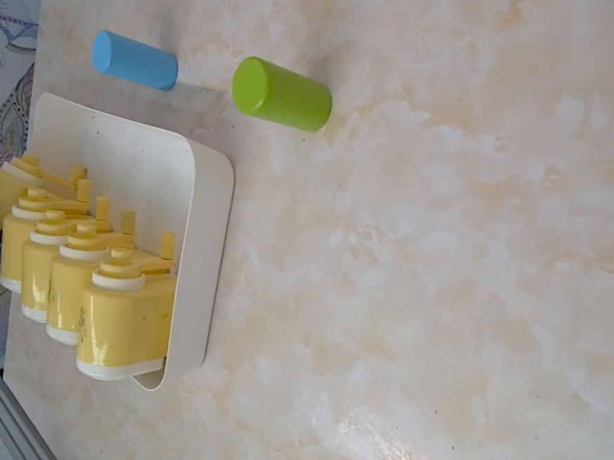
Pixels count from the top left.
**Question:** Tell me how far it is between the small blue cylinder near (126,59) and the green cylinder near (280,96). Reply in plain English.
**Answer:** About 170 mm, straight-line.

**Question:** how far away is the small blue cylinder near (126,59) from the camera in this shot
Reply in plain English.
**Answer:** I'd say 357 mm.

**Question:** Can u tell how long the green cylinder near (280,96) is
Reply in plain English.
**Answer:** Looks like 60 mm.

**Question:** What's the depth to the green cylinder near (280,96)? Reply in plain English.
**Answer:** Its depth is about 262 mm.

